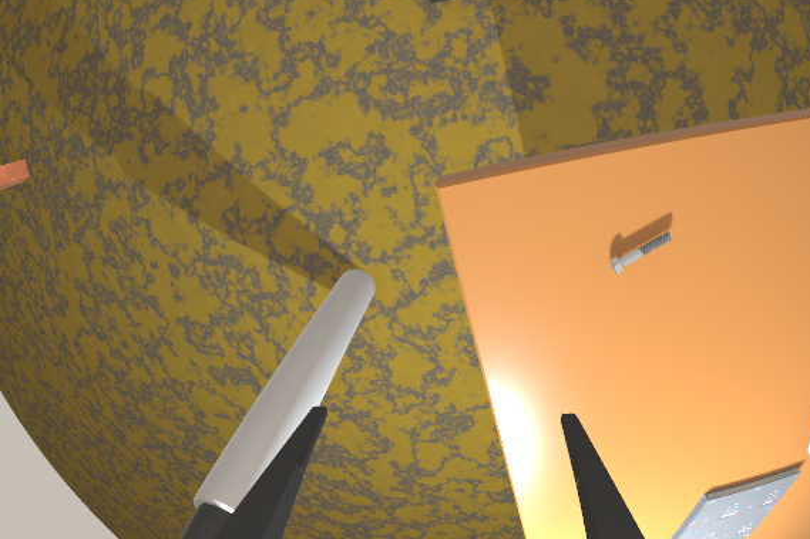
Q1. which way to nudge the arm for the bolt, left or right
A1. right

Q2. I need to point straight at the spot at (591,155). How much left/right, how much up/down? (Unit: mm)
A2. right: 76, up: 95

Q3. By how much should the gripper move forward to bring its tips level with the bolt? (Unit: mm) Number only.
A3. 83

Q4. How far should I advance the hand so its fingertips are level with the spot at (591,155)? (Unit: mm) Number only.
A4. 91

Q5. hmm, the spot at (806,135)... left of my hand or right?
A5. right

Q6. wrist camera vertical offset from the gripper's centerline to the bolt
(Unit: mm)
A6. up: 42

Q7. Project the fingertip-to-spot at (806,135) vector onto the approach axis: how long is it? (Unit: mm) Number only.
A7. 88

